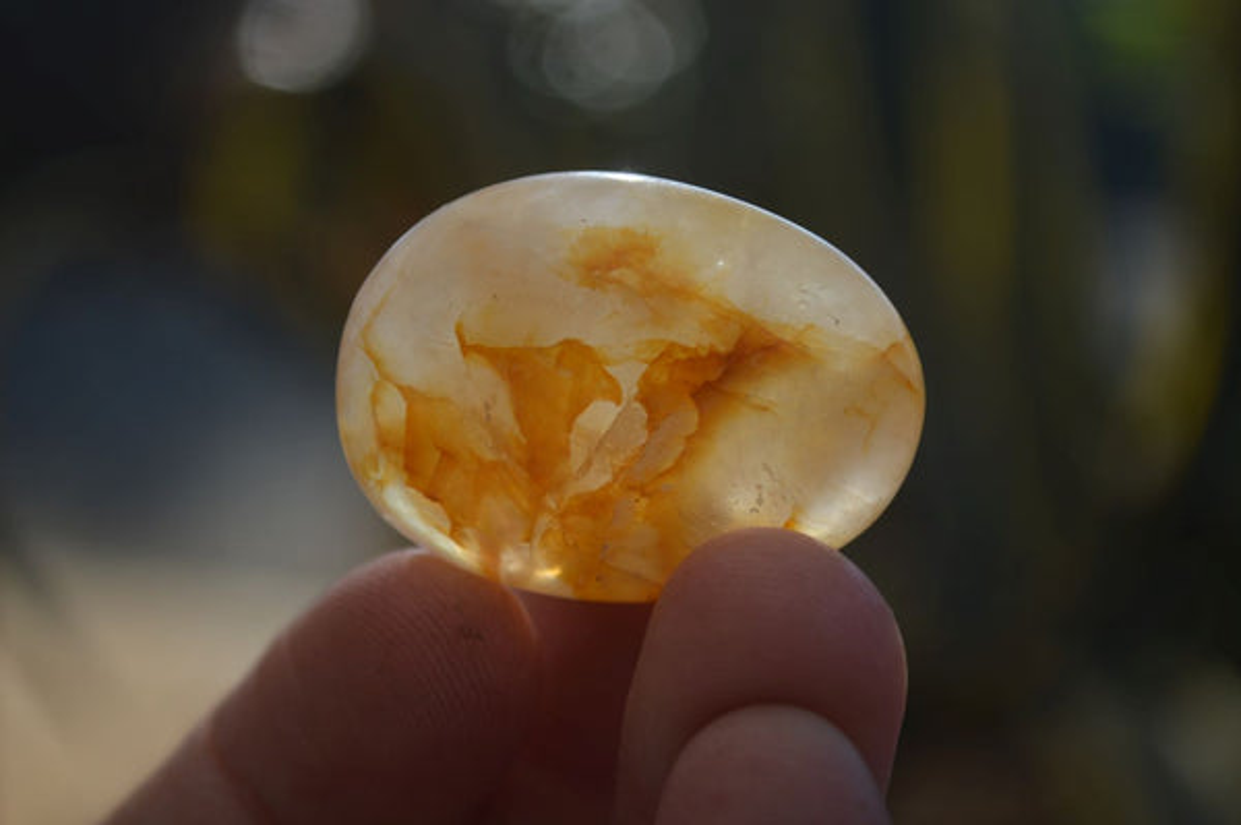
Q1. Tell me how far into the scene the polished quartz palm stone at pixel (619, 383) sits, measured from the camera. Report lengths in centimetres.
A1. ~10.7 centimetres

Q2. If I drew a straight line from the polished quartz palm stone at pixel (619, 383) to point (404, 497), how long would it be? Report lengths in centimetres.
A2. ~1.7 centimetres

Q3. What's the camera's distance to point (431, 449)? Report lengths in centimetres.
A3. ~11.0 centimetres

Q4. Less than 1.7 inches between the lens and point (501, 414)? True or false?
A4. false

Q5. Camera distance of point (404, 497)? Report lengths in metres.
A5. ~0.111 metres

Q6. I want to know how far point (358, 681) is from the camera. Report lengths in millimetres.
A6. ~114 millimetres

